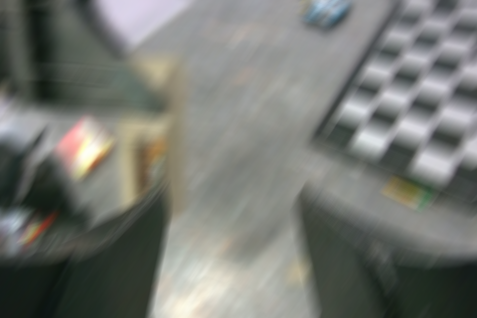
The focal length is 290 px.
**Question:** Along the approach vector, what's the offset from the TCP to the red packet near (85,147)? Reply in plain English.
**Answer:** The forward offset of the red packet near (85,147) from the gripper's fingertips along the gripper's pointing direction is 240 mm.

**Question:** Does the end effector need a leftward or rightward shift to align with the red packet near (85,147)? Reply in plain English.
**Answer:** Relative to my fingers, the red packet near (85,147) is on my left.

